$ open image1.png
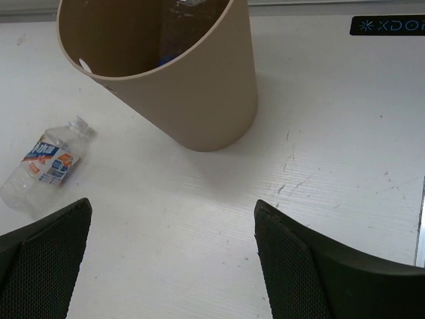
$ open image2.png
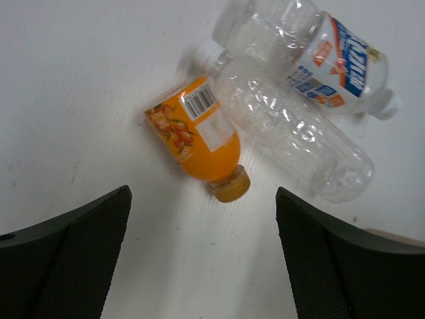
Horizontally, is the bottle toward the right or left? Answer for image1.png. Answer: left
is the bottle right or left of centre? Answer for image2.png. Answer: right
